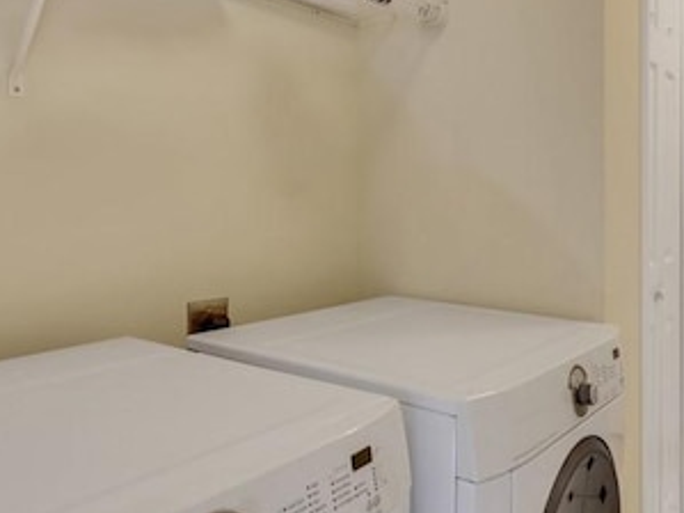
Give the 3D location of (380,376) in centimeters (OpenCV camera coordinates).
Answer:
(7, 20, 112)

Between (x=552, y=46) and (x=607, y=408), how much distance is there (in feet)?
2.87

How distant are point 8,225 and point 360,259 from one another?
107cm

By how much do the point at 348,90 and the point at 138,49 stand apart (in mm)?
736

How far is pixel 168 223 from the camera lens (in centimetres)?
151

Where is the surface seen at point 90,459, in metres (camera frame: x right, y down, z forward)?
(-0.28, 0.22, 0.77)

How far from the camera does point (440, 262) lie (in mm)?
1888

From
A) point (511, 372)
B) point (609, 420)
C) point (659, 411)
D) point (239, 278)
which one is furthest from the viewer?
point (659, 411)

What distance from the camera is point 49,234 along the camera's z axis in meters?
1.30

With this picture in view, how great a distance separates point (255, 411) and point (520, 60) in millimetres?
1207

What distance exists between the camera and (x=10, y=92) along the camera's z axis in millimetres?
1223

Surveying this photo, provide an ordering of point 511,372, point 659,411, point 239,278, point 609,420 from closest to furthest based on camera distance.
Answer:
1. point 511,372
2. point 609,420
3. point 239,278
4. point 659,411

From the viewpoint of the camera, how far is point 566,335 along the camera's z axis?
4.70 ft

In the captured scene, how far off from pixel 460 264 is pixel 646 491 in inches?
31.9

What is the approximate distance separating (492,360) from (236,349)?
1.62 feet

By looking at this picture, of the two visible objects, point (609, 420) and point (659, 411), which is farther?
point (659, 411)

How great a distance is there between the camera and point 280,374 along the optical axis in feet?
3.59

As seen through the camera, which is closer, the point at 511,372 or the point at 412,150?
the point at 511,372

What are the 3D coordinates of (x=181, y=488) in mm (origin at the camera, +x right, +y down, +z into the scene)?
(-159, 229, 682)

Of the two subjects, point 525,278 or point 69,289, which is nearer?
point 69,289

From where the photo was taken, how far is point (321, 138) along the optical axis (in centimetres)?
190

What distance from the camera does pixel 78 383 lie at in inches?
41.2

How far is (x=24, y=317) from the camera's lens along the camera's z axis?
4.20ft
